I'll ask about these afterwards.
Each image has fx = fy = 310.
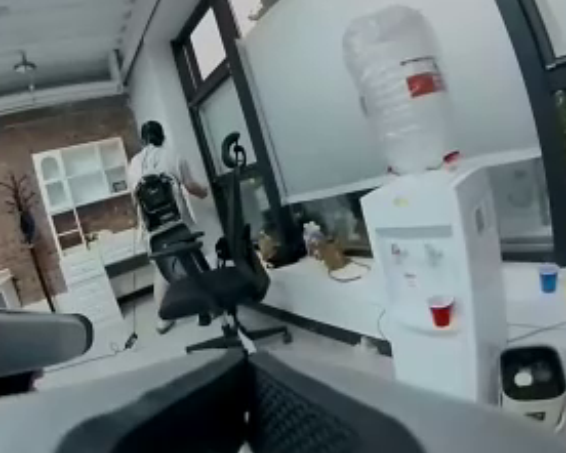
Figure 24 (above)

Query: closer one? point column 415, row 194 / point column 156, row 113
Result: That's point column 415, row 194.
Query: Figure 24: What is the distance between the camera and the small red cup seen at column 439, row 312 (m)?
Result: Estimated at 0.83 m.
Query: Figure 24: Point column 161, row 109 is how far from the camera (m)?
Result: Maybe 2.74 m.
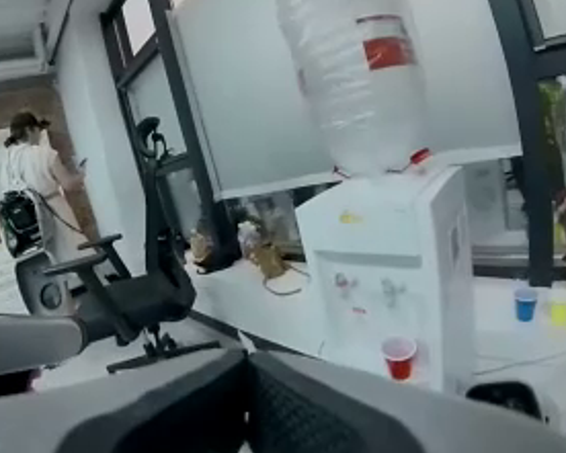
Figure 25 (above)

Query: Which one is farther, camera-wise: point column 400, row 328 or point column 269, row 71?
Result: Point column 269, row 71 is further.
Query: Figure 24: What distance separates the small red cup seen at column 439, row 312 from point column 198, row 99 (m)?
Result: Around 2.63 m, point to point.
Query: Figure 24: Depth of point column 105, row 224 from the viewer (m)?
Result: It's roughly 3.05 m from the lens.
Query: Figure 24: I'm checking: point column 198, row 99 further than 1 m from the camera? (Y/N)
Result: Y.
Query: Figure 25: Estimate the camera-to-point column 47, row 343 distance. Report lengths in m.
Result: Around 0.14 m.
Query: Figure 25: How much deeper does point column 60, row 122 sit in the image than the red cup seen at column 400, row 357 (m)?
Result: By about 2.11 m.
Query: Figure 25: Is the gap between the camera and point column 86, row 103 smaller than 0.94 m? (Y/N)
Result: N.
